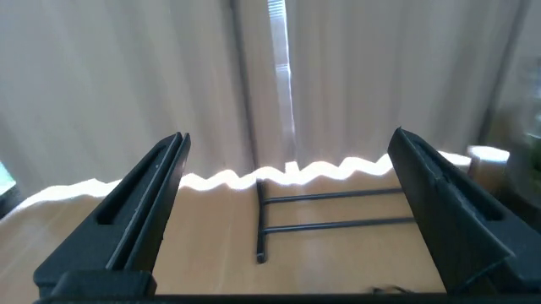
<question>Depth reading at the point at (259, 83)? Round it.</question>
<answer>The range from the camera to the point at (259, 83) is 1.06 metres.</answer>
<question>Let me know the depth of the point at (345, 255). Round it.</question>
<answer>From where the picture was taken, the point at (345, 255) is about 0.90 metres away.</answer>
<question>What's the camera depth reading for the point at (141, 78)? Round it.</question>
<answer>The distance from the camera to the point at (141, 78) is 1.04 metres.</answer>
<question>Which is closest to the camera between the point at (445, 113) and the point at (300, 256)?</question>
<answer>Comparing the point at (445, 113) and the point at (300, 256), the smaller distance from the camera belongs to the point at (300, 256).</answer>
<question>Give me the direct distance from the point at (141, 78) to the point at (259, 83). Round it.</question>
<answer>The actual distance between the point at (141, 78) and the point at (259, 83) is close to 0.45 metres.</answer>
